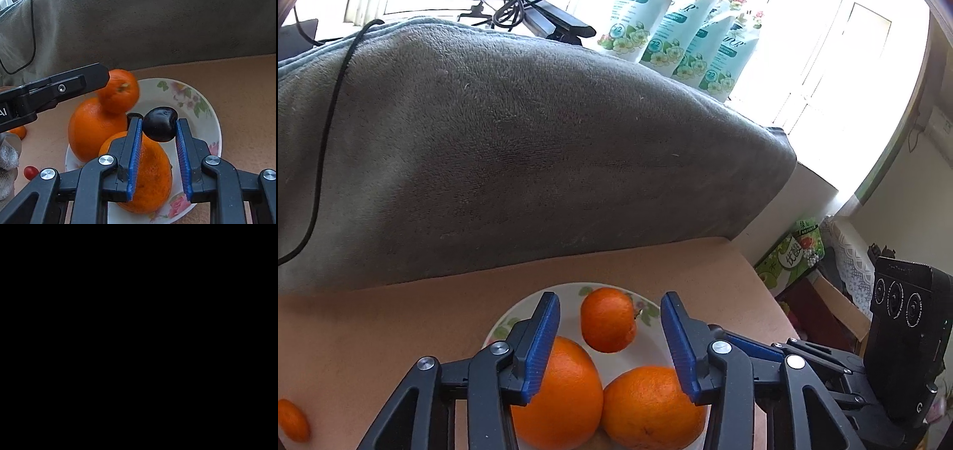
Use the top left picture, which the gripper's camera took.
Given the dark purple plum at (160, 124) and the spot at (195, 188), the farther one from the lens is the dark purple plum at (160, 124).
Looking at the spot at (137, 206) and the spot at (14, 109), the one further back is the spot at (137, 206).
The distance between the lens and the spot at (221, 125) is 191 mm.
The nearer to the camera, of the spot at (34, 162) and the spot at (202, 9), is the spot at (202, 9).
